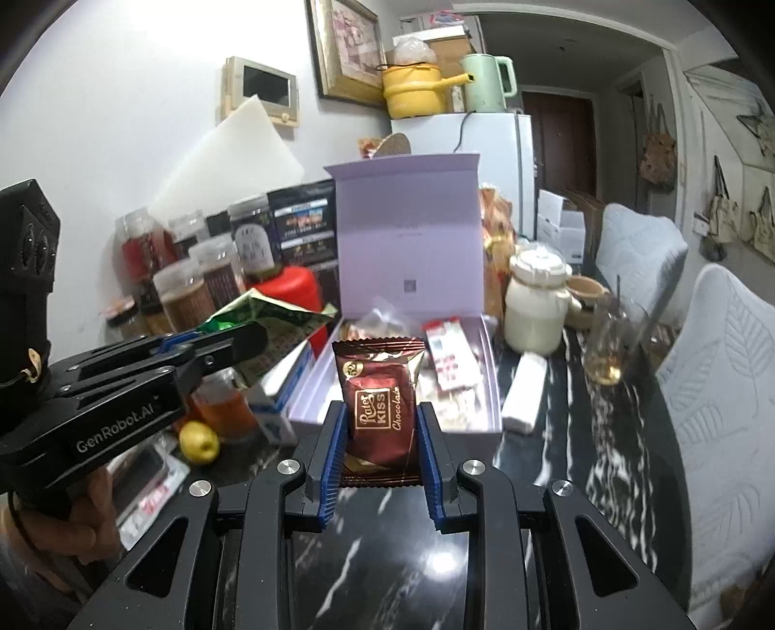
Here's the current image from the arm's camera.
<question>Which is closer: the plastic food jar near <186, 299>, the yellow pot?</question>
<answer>plastic food jar</answer>
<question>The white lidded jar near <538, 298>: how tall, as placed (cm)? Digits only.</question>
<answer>15.3</answer>
